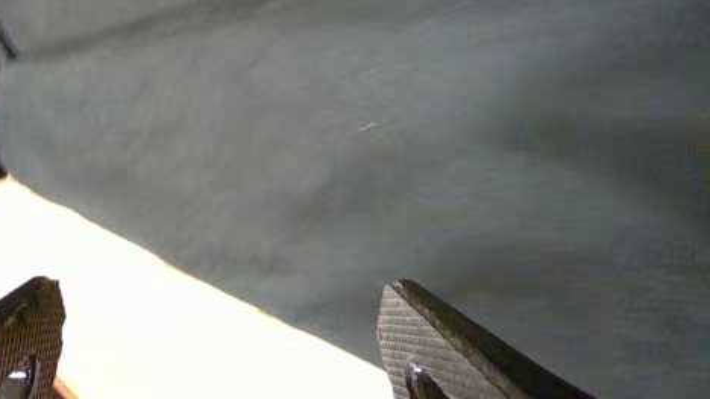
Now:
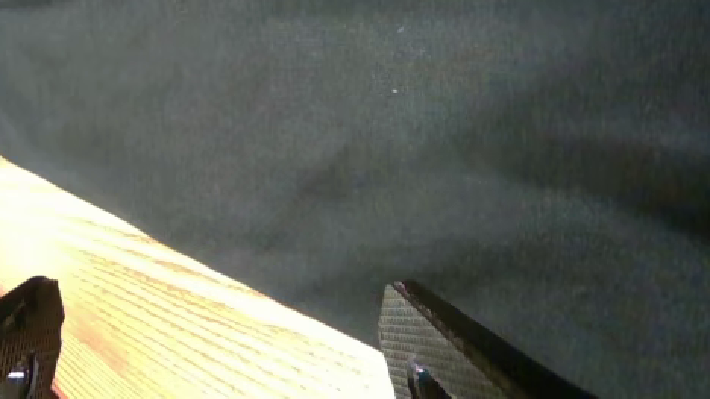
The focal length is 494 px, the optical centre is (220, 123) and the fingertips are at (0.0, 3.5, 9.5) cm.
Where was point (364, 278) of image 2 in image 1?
[356, 296]
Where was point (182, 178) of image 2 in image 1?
[191, 209]
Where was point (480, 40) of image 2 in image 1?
[440, 79]
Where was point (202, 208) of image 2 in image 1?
[210, 236]
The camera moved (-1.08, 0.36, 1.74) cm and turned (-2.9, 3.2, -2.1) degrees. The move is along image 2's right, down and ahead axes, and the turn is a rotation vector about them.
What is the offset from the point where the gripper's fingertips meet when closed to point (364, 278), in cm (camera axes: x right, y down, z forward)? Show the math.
In image 1: (356, 296)
Lens distortion: small
Without the rotation = (356, 296) rotated by (2.9, -3.2, 2.1) degrees = (319, 271)
Disparity in x = 319 − 364 = -45 px
Pixels from centre = 319 − 220 = 99 px
Depth = (focal length × move right − pixels from centre × move ahead) / disparity = (494 × (-1.08) − 99 × 1.74) / (-45) = (-533.52 − 172.26) / (-45) = -705.78 / (-45) = 15.7 cm
Right of the camera = (x − centre x) × depth / focal length = (364 − 220) × 15.7 / 494 = 4.6 cm
Down from the camera = (y − centre y) × depth / focal length = (278 − 123) × 15.7 / 494 = 4.9 cm
Offset = (right, down, depth) − fingertips = (4.6, 4.9, 15.7) − (0.0, 3.5, 9.5) = (4.6, 1.4, 6.2) cm
If I closed now, would that point be between the fingertips? no
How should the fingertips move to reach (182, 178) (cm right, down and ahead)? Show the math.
In image 1: (191, 209)
Lens distortion: small
Without the rotation = (191, 209) rotated by (2.9, -3.2, 2.1) degrees = (161, 182)
Disparity in x = 161 − 182 = -21 px
Pixels from centre = 161 − 220 = -59 px
Depth = (focal length × move right − pixels from centre × move ahead) / disparity = (494 × (-1.08) − (-59) × 1.74) / (-21) = (-533.52 − (-102.66)) / (-21) = -430.86 / (-21) = 20.5 cm
Right of the camera = (x − centre x) × depth / focal length = (182 − 220) × 20.5 / 494 = -1.6 cm
Down from the camera = (y − centre y) × depth / focal length = (178 − 123) × 20.5 / 494 = 2.3 cm
Offset = (right, down, depth) − fingertips = (-1.6, 2.3, 20.5) − (0.0, 3.5, 9.5) = (-1.6, -1.2, 11.0) cm
If I closed now, would that point be between the fingertips? no
